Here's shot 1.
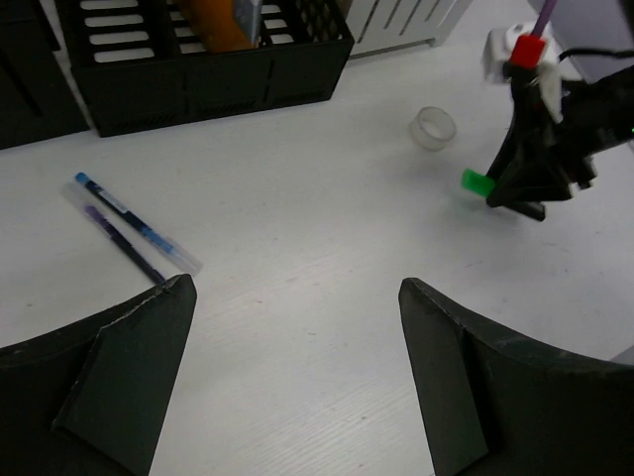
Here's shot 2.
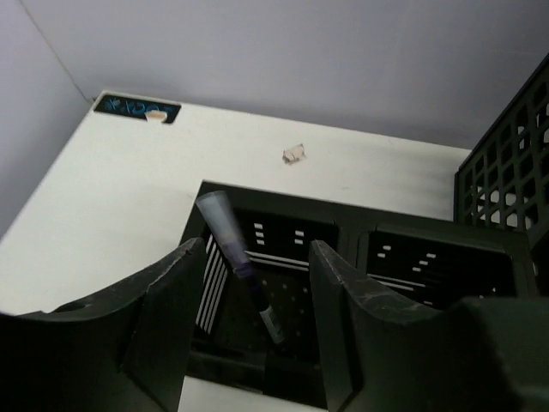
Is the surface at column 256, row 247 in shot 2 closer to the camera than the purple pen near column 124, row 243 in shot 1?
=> Yes.
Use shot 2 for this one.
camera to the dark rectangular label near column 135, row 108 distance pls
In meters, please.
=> 0.426
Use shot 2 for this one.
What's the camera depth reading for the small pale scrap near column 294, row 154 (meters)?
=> 0.380
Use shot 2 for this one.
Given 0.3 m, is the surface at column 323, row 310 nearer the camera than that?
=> Yes.
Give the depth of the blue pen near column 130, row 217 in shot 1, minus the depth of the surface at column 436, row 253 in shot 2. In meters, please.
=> 0.155
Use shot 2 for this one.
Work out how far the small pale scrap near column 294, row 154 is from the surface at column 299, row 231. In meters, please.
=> 0.190
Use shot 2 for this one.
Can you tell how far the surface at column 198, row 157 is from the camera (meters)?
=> 0.384
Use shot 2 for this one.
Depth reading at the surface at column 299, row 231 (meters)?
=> 0.206
